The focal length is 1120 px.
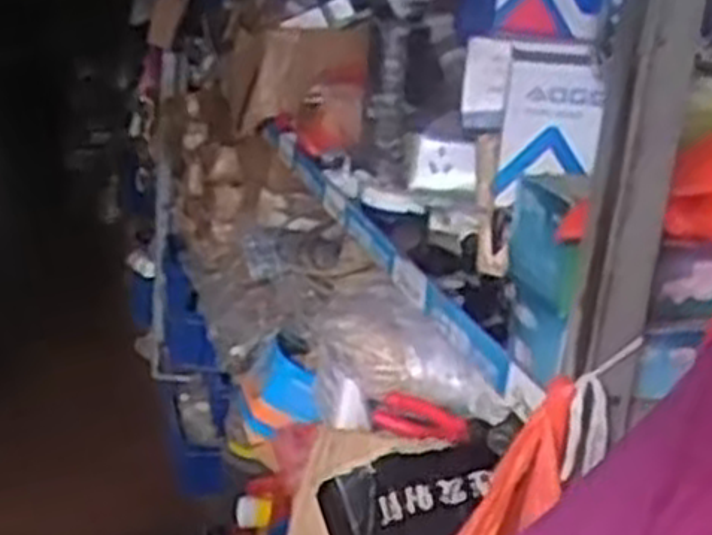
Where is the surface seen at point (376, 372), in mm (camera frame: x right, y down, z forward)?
(19, 98, 1049)

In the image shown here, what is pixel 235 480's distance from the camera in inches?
87.87

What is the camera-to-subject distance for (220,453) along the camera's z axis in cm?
217.0

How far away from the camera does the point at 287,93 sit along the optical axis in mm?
1366

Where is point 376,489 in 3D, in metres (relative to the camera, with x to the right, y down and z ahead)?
(0.017, 0.182, 0.921)

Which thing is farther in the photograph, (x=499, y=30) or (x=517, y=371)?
(x=499, y=30)

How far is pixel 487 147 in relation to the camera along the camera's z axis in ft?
3.009

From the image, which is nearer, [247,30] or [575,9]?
[575,9]

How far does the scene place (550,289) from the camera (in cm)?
66.5

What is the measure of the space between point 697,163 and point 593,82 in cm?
14.8

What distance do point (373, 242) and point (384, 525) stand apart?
24.7 centimetres

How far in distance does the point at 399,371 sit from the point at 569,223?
435 millimetres

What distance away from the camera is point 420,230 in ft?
3.489

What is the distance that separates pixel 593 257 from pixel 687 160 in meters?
0.071

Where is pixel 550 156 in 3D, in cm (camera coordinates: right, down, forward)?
(12.8, -7.4, 77.6)

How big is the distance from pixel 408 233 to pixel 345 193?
0.386 ft

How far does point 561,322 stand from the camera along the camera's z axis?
651mm

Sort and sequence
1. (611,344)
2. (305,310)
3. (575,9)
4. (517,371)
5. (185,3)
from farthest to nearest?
(185,3) → (305,310) → (575,9) → (517,371) → (611,344)

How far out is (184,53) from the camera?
2.318 metres

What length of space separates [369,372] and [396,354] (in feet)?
0.101

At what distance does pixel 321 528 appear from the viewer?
95.9cm

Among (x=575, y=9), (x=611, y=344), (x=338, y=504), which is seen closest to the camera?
(x=611, y=344)

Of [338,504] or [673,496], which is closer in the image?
[673,496]
